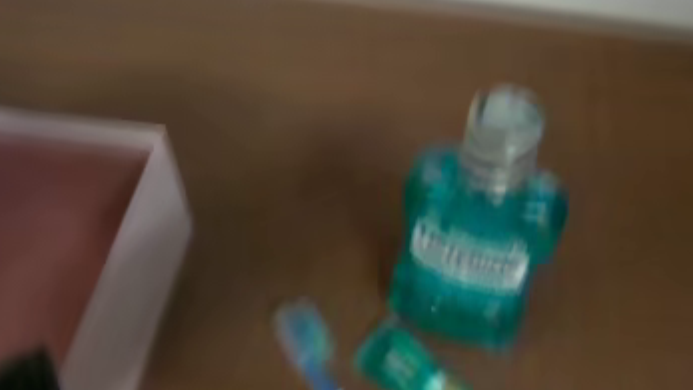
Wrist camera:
Prompt: farther from camera: the teal mouthwash bottle at (x=476, y=249) or the spot at (x=436, y=89)? Return JSON.
Response: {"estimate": "spot at (x=436, y=89)"}

Prompt: From the camera, how far is the spot at (x=216, y=203) in inches? Return JSON.
Response: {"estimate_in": 17.8}

Prompt: If I'm looking through this camera, how far away is the spot at (x=138, y=23) in inches? Return JSON.
Response: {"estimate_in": 22.5}

